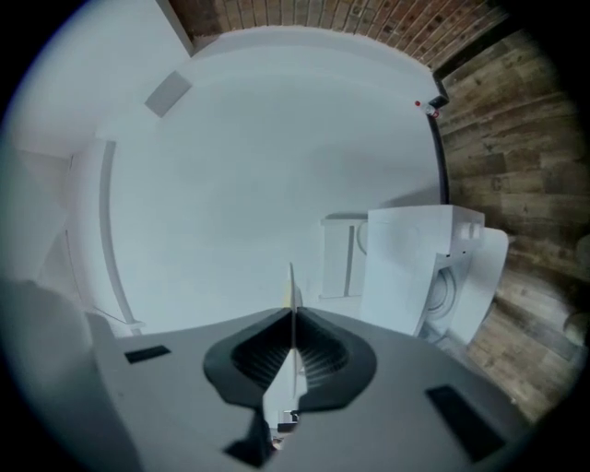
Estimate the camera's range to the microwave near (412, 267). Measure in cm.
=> 27.7 cm
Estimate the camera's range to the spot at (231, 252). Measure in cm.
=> 51.7 cm
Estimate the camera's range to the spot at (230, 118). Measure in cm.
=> 44.4 cm
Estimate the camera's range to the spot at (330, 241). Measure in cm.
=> 51.3 cm
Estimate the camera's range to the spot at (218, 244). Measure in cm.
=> 51.0 cm
